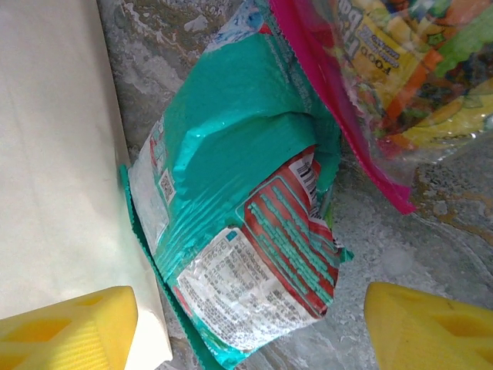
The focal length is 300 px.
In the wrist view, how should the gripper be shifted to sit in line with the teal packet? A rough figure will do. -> 6 millimetres to the left, then 30 millimetres up.
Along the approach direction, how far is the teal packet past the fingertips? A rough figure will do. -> 28 millimetres.
